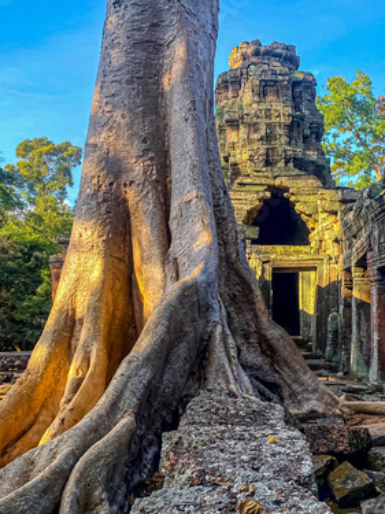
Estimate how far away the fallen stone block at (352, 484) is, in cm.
303.9
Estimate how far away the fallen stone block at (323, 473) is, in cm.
310.0
